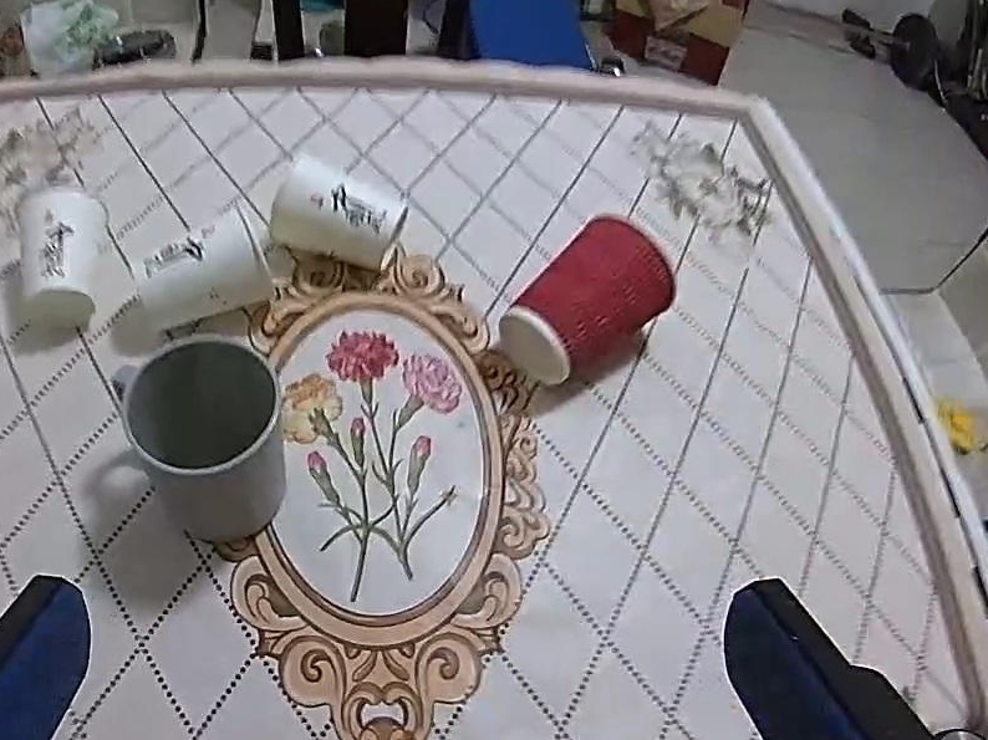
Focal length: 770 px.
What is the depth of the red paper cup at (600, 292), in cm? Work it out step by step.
True size ≈ 13.0 cm
Edge pixels: (522, 370), (653, 240)
Size in the image = √((653 − 522)² + (370 − 240)²) = 185 px
Depth = focal length × true size / size in the image = 770 × 13.0 / 185 = 54.1 cm
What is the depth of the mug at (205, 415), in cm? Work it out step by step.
True size ≈ 11.8 cm
Edge pixels: (178, 341), (250, 535)
Size in the image = √((250 − 178)² + (535 − 341)²) = 207 px
Depth = focal length × true size / size in the image = 770 × 11.8 / 207 = 43.9 cm
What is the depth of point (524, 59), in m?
1.684
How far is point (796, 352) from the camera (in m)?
0.574
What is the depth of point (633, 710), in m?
0.404
